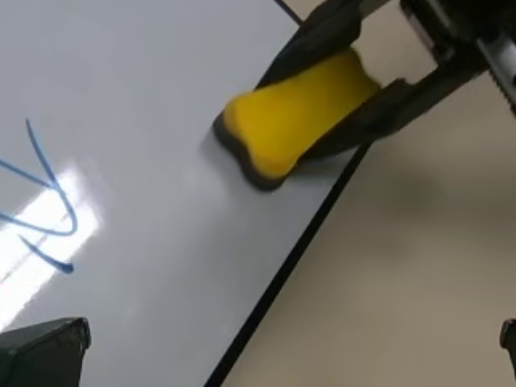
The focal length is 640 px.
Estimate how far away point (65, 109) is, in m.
0.212
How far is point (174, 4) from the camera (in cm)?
26.4
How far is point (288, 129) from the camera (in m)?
0.235
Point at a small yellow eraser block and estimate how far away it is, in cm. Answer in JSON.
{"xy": [272, 122], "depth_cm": 23.4}
